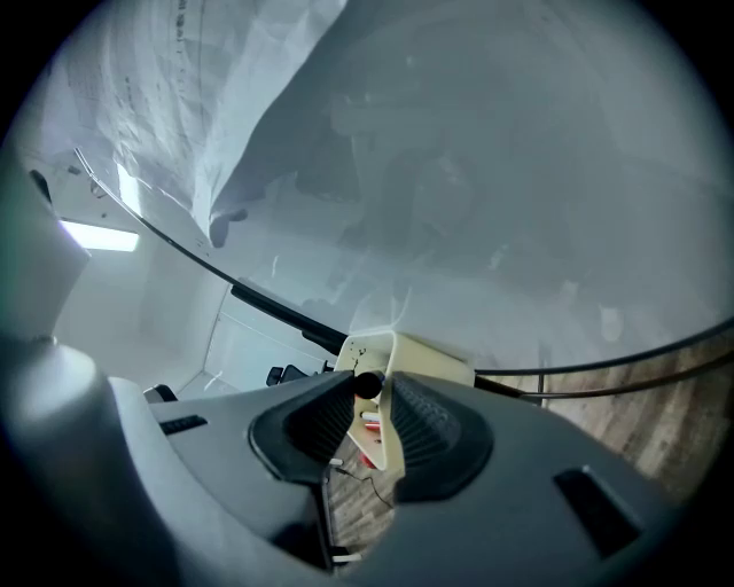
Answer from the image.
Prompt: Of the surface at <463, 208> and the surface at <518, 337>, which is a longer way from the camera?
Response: The surface at <518, 337>

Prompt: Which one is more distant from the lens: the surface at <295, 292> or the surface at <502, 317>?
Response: The surface at <295, 292>

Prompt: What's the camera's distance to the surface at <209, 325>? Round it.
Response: 203 cm

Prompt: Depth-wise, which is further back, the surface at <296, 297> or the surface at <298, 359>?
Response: The surface at <298, 359>

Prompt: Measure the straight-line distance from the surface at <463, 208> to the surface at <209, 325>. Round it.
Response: 318 cm

